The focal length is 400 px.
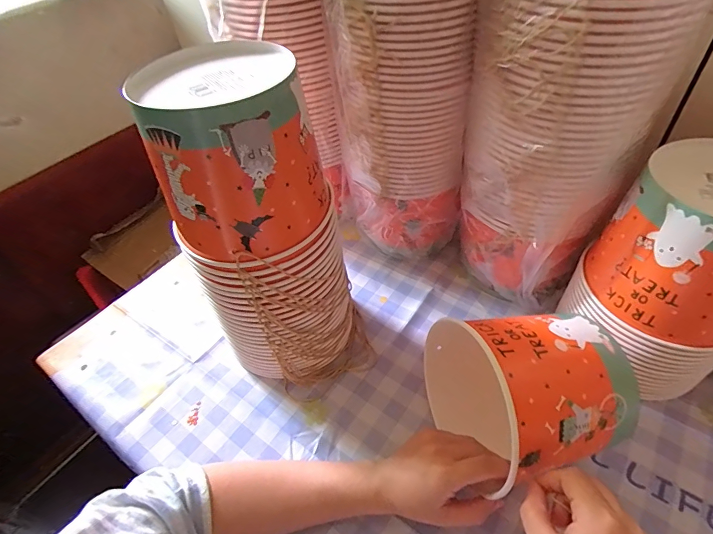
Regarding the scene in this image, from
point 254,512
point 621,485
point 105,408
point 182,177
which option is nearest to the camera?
point 182,177

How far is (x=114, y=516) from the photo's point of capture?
0.306 metres

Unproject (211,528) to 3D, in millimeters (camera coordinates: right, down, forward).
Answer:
(-126, 228, 348)

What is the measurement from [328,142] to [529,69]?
0.289m

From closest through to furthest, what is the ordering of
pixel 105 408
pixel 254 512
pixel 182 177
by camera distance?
1. pixel 182 177
2. pixel 254 512
3. pixel 105 408

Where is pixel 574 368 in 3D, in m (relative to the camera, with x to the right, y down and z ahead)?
(0.180, 0.084, 0.330)

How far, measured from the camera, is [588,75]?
1.053 feet

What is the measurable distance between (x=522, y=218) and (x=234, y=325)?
0.329 m

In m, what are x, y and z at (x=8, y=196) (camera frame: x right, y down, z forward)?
(-0.673, -0.136, 0.775)

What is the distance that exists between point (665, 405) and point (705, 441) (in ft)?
0.146

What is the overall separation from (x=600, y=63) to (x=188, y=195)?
0.339 metres

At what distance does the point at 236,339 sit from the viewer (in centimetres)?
44.9

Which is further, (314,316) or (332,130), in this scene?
(332,130)

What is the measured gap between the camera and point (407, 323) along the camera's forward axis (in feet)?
1.798

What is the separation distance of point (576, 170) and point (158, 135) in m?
0.358

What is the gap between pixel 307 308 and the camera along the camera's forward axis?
0.421 metres

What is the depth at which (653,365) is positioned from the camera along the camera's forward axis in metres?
0.430

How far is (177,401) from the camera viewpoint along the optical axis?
491 mm

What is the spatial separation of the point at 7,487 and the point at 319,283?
850 millimetres

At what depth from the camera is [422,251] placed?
1.948 feet

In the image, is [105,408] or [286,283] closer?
[286,283]

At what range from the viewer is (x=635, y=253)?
37.2cm
